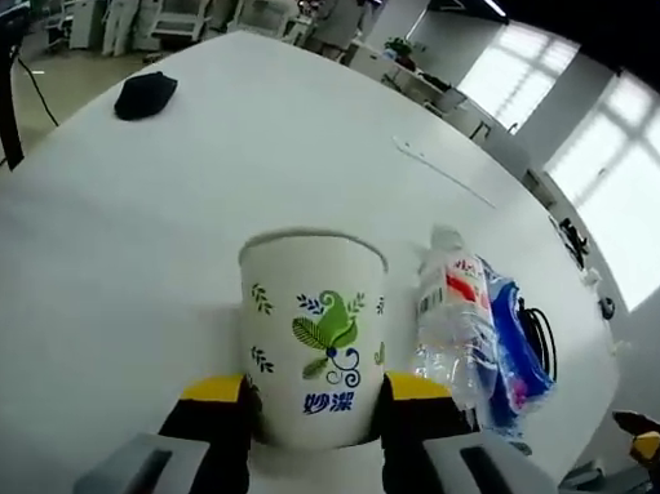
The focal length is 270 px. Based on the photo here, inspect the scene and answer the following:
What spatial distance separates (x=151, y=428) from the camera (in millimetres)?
89

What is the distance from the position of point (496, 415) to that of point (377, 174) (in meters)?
0.304

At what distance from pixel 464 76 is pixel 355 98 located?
4.623 meters

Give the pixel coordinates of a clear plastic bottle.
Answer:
[452,324]

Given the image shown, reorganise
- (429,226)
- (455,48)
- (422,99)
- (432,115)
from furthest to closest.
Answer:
1. (455,48)
2. (422,99)
3. (432,115)
4. (429,226)

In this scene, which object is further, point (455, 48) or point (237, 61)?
point (455, 48)

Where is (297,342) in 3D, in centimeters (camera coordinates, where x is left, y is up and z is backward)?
(1.1, -3.2, -8.8)

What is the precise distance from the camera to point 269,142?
279mm

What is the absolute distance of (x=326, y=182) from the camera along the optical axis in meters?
0.274

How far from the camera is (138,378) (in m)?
0.102

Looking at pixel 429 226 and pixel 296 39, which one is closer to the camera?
pixel 429 226

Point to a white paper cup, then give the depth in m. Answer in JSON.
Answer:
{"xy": [314, 324], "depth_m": 0.089}

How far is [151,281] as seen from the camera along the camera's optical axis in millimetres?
136

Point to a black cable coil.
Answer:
(537, 343)

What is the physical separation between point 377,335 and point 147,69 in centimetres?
48.1

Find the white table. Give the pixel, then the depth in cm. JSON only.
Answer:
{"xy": [153, 247], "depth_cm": 14.9}

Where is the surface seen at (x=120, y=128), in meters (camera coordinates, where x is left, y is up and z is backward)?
(0.209, 0.124, -0.195)

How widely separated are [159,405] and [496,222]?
1.922 ft

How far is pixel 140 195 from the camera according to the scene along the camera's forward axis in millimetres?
166

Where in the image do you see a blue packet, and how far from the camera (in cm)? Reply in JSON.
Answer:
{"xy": [514, 356], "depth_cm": 20.1}

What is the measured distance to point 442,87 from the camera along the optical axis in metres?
2.859

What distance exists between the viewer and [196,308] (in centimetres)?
14.1
